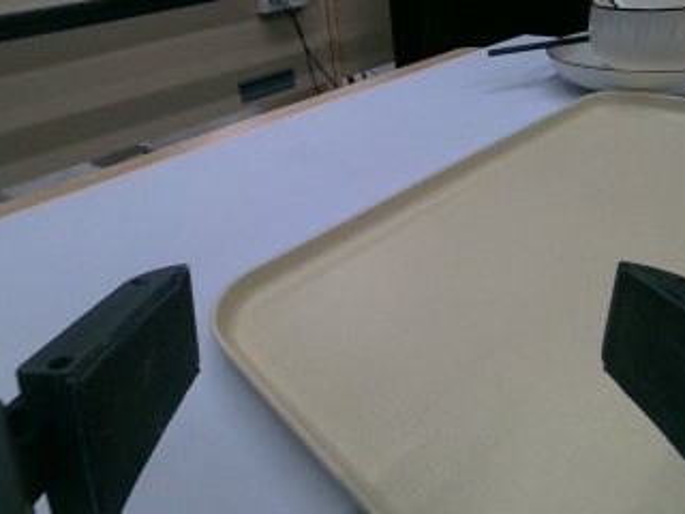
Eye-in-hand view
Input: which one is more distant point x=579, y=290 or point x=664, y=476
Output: Point x=579, y=290.
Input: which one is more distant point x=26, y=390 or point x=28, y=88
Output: Point x=28, y=88.
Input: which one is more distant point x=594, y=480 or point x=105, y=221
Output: Point x=105, y=221.
